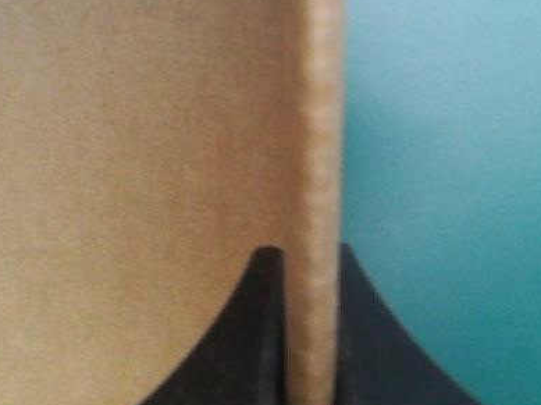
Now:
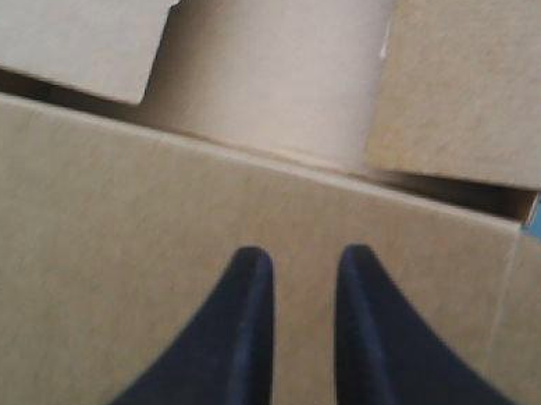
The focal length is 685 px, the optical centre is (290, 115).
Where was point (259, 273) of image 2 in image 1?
on the gripper
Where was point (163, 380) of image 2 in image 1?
on the gripper
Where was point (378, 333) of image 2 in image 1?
on the gripper
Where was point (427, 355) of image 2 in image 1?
on the gripper
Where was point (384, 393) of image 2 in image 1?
on the gripper
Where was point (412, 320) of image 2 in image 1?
on the gripper
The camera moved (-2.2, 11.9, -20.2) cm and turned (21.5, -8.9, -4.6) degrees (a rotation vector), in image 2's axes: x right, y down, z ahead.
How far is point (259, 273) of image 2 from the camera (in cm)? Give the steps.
In image 1: it moves with the camera, so can't triangulate
Depth by eye ≈ 10.6 cm
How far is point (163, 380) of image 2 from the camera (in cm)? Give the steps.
In image 1: it moves with the camera, so can't triangulate
Depth by eye ≈ 7.8 cm
